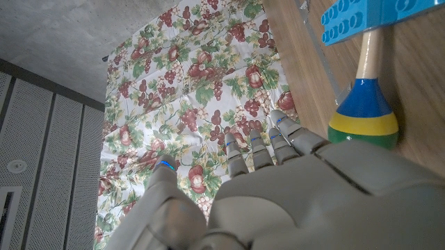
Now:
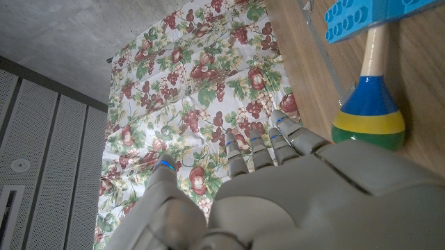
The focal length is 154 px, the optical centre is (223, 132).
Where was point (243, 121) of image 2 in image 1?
[241, 119]
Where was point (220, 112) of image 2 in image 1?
[218, 111]
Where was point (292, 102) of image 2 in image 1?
[289, 100]
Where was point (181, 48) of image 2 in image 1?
[178, 46]
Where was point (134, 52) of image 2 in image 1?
[130, 50]
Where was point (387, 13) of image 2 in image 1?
[381, 19]
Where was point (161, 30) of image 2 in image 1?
[157, 27]
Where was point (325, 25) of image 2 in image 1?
[321, 26]
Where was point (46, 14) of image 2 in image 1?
[39, 12]
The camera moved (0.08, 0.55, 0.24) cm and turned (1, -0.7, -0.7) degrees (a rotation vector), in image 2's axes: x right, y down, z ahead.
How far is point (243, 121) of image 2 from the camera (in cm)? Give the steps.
Same point in image 1: (241, 119)
Lens distortion: small
With the camera's turn undone = (241, 119) rotated by (-1, 0.7, 0.7) degrees = (243, 122)
Parallax in y = 122 - 121 = 1 px, too small to triangulate
Estimated depth: about 58.1 cm
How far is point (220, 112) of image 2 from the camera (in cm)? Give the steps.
Same point in image 1: (218, 111)
Lens distortion: small
With the camera's turn undone = (218, 111) rotated by (-1, 0.7, 0.7) degrees = (220, 114)
Parallax in y = 114 - 112 = 2 px, too small to triangulate
Estimated depth: about 61.2 cm
